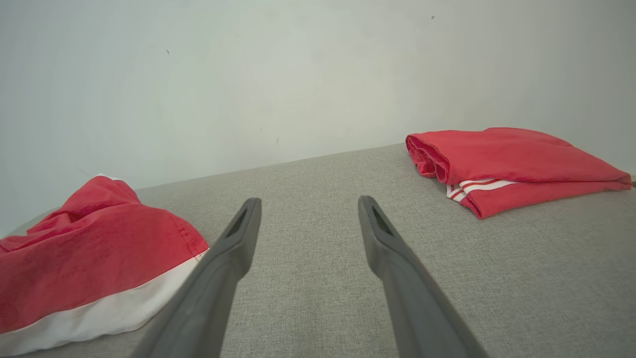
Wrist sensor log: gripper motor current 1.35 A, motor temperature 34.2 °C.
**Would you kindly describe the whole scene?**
Two grey gripper fingers reach in from the bottom over a grey fabric-like surface, with a pale wall behind it. A red and white piece of cloth lies on the left, and a folded red cloth with white stripes sits on the right.

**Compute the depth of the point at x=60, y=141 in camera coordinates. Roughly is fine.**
Roughly 0.61 metres from the viewpoint.

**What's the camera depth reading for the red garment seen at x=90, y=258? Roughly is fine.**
It's roughly 0.20 metres from the lens.

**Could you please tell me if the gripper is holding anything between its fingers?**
No, it isn't.

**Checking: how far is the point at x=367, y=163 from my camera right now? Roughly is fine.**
0.38 metres from the camera.

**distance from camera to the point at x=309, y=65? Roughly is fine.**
The depth is 0.52 metres.

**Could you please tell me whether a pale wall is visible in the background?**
Yes, there is one.

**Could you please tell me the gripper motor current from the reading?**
The gripper motor current is 1.35 A.

